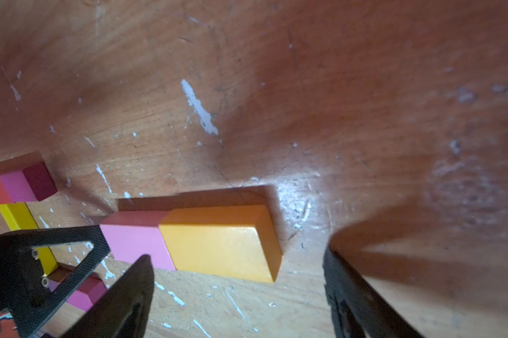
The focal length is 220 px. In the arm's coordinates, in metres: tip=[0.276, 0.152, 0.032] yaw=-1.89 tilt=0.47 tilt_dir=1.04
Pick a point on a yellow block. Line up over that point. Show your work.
Yellow block: at (220, 240)
Going straight down, the gripper lands at: (246, 258)
Offset right in the image ≈ -0.013 m
Offset up in the image ≈ 0.004 m
Image right, in the arm's axes = (cos(yaw), sin(yaw)) = (cos(-1.89), sin(-1.89)) = (-0.314, -0.949)
Image up, in the arm's axes = (-sin(yaw), cos(yaw)) = (0.949, -0.314)
Move = offset right × image right + offset up × image up = -0.013 × (-0.314, -0.949) + 0.004 × (0.949, -0.314) = (0.008, 0.011) m
Goal = tip + move = (0.276, 0.152) + (0.008, 0.011) = (0.284, 0.163) m
Length of the move = √(0.008² + 0.011²) = 0.014 m
Lined up to begin with (within 0.02 m)? 0.014 < 0.02, so yes
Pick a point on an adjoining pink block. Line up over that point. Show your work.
Adjoining pink block: at (130, 229)
Going straight down, the gripper lands at: (246, 258)
Offset right in the image ≈ -0.076 m
Offset up in the image ≈ -0.013 m (as if seen from straight overhead; perspective puts the point's pixel above the landing spot)
Image right, in the arm's axes = (cos(yaw), sin(yaw)) = (cos(-1.89), sin(-1.89)) = (-0.314, -0.949)
Image up, in the arm's axes = (-sin(yaw), cos(yaw)) = (0.949, -0.314)
Move = offset right × image right + offset up × image up = -0.076 × (-0.314, -0.949) + (-0.013) × (0.949, -0.314) = (0.012, 0.076) m
Goal = tip + move = (0.276, 0.152) + (0.012, 0.076) = (0.288, 0.228) m
Length of the move = √(0.012² + 0.076²) = 0.077 m
Lined up to begin with (within 0.02 m)? 0.077 ≥ 0.02, so no
